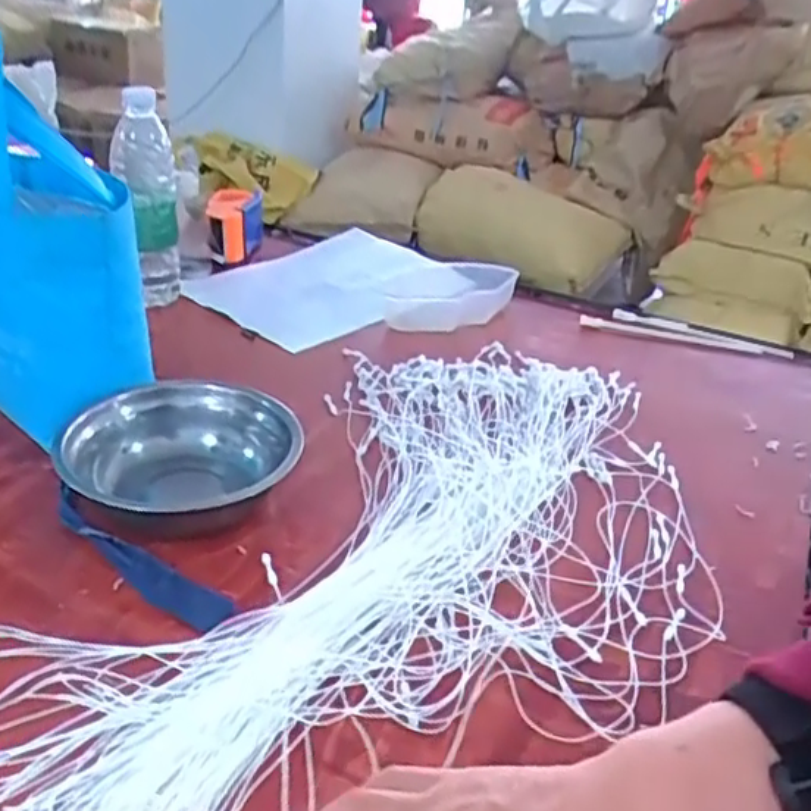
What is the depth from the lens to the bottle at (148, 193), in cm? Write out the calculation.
Edge pixels: (124, 87), (170, 303)
True size across the line of sight ≈ 22.8 cm
Size in pixels = √((170 - 124)² + (303 - 87)²) = 221 px
Focal length ≈ 850 px
Depth = focal length × true size / size in pixels = 850 × 22.8 / 221 = 87.7 cm
